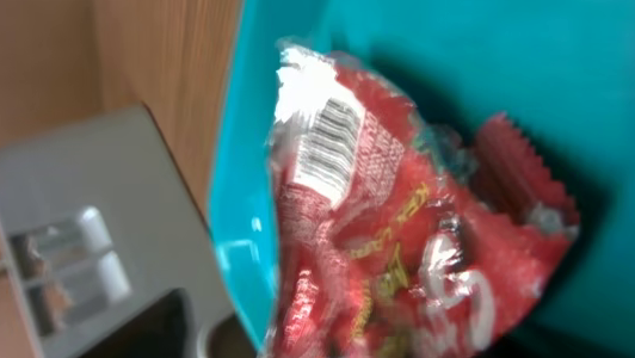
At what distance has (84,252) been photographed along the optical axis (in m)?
0.234

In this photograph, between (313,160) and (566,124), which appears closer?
(566,124)

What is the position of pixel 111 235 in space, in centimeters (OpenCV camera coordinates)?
(-13.1, 3.6, 24.4)

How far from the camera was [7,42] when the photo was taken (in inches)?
11.71

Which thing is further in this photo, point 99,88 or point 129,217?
point 99,88

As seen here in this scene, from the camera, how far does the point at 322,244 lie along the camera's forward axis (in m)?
0.103

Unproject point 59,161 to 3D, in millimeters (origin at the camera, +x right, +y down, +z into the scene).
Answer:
(-172, -12, 252)

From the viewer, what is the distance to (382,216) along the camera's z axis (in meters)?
0.080

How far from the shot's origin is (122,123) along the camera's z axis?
27.8cm

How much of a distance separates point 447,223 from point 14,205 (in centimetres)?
26.6

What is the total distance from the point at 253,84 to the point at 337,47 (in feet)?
0.104

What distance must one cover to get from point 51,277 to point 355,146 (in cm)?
22.4

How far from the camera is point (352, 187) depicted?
0.088m

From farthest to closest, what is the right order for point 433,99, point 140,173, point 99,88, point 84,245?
point 99,88 > point 140,173 > point 84,245 > point 433,99

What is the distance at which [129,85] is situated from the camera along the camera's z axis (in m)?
0.295

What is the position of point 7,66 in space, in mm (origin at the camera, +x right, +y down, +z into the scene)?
(-260, -95, 312)

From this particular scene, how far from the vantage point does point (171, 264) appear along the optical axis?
24.7cm

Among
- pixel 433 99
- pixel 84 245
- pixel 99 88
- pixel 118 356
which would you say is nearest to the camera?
pixel 118 356

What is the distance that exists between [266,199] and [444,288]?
0.105 m

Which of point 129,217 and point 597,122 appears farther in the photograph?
point 129,217

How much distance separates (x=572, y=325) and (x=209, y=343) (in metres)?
0.206

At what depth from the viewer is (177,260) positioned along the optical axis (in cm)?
24.9

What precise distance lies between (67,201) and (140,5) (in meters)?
0.131
